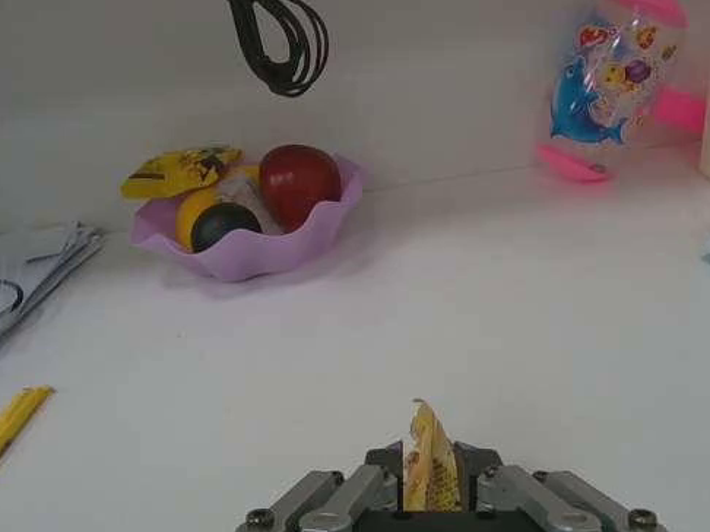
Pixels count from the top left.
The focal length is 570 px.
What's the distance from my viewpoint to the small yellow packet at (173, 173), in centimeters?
53.0 centimeters
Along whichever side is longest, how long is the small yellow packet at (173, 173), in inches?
3.7 inches
